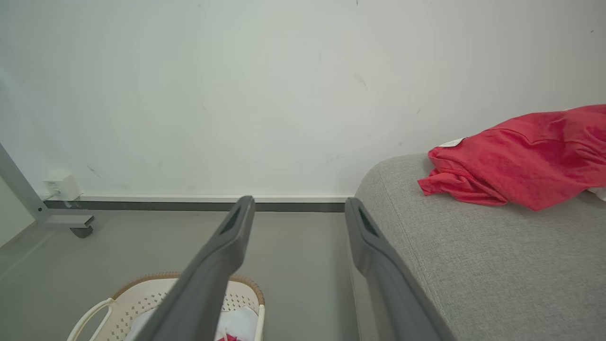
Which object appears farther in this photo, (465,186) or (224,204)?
(224,204)

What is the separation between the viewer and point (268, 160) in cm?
72.6

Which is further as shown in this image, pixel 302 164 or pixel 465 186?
pixel 302 164

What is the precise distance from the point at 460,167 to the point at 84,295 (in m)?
0.906

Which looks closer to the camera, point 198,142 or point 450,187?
point 450,187

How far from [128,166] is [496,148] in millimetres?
970

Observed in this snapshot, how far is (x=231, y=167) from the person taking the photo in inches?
29.49

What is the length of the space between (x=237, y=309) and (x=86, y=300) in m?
0.443

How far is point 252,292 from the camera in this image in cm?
43.9

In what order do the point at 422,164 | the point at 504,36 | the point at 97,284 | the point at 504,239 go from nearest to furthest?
the point at 504,239, the point at 422,164, the point at 504,36, the point at 97,284

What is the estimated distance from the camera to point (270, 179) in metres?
0.764

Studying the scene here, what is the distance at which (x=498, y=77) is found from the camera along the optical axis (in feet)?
1.801

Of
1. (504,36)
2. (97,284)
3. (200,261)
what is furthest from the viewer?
(97,284)

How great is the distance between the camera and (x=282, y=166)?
734 mm

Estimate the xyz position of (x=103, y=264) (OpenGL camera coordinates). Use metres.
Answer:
(-0.601, -0.229, -0.671)

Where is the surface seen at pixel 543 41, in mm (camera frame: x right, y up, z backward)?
(559, 343, -494)

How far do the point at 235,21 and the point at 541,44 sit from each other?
71.8 centimetres

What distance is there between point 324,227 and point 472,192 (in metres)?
0.518

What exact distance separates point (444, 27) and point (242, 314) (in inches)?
30.33

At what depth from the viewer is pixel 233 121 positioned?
66.3cm

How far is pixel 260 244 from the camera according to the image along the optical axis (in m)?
0.718

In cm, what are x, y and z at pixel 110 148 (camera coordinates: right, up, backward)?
(-63.4, 13.4, -73.8)

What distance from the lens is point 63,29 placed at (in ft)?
1.799
